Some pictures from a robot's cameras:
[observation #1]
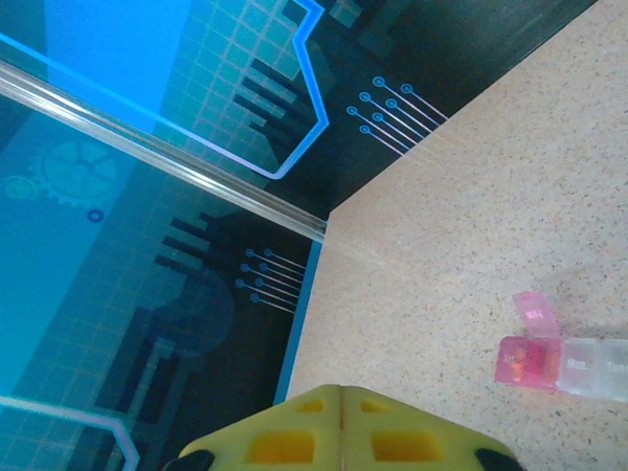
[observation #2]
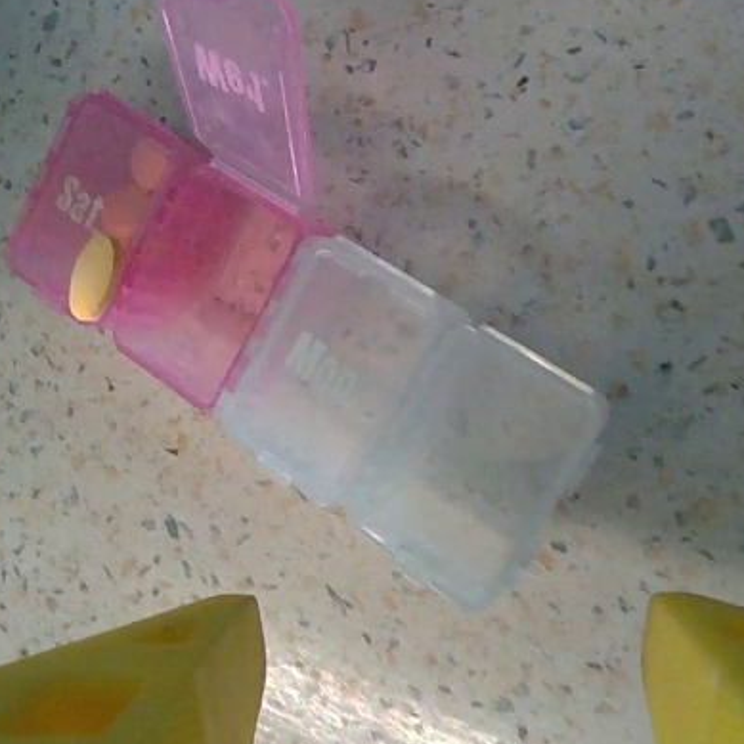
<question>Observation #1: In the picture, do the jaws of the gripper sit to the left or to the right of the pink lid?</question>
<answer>left</answer>
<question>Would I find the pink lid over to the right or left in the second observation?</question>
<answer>left</answer>
